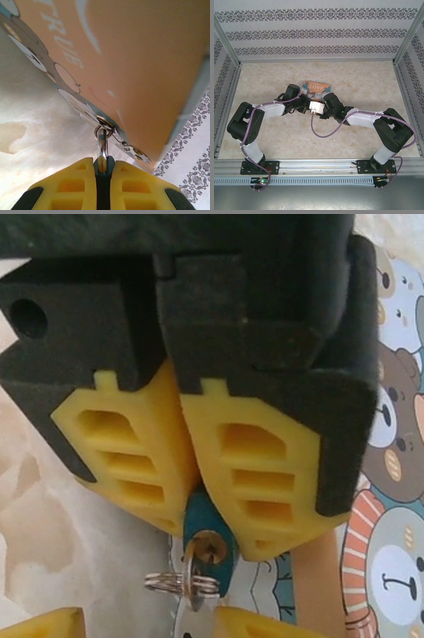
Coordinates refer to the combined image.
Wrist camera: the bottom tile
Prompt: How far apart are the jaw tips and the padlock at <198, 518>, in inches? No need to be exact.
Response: approximately 1 in

